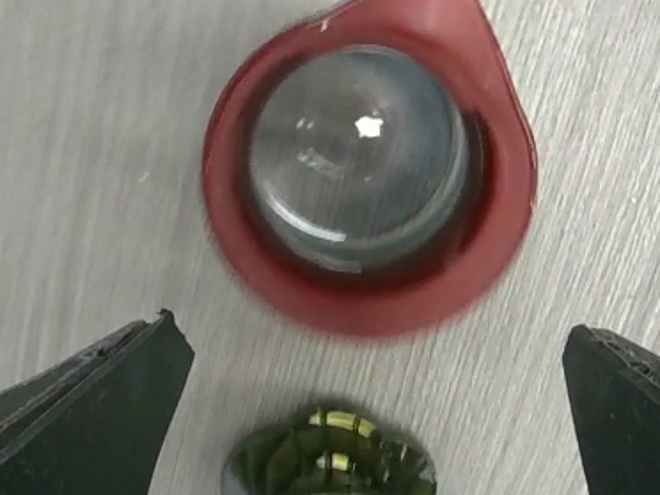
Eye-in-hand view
Input: Report the depth difference of point (39,226) with respect to point (332,330).
Output: 104 millimetres
Input: Tell me the distance from the camera to point (45,112).
Output: 271 millimetres
Input: Please report the distance between the lens and point (36,343).
Output: 291 millimetres
Input: Straight-line distance, point (332,330) to point (274,268)?
Output: 23 millimetres
